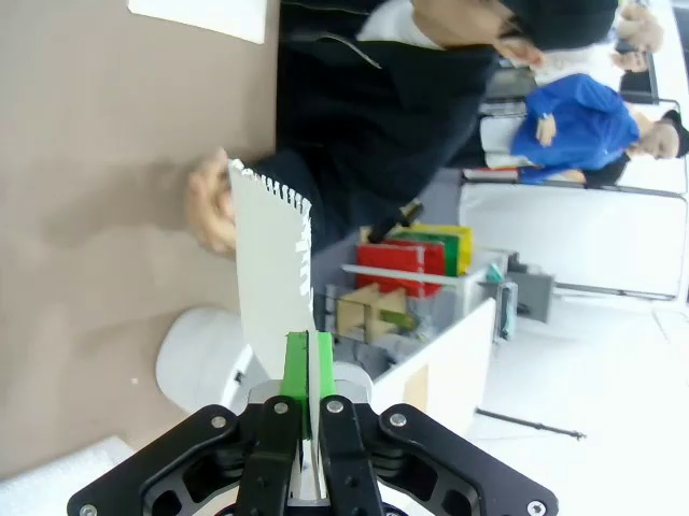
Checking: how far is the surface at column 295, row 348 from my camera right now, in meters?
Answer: 0.14 m
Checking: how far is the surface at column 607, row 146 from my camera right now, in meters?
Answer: 1.36 m
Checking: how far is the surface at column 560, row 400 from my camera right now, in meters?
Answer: 2.70 m
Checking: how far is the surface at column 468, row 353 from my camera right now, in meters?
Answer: 1.47 m
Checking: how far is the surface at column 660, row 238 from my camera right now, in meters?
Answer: 3.08 m
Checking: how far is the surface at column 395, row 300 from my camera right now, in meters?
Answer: 2.08 m
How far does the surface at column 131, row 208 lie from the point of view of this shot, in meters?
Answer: 0.38 m
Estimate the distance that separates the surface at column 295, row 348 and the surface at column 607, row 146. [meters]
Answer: 1.76 m
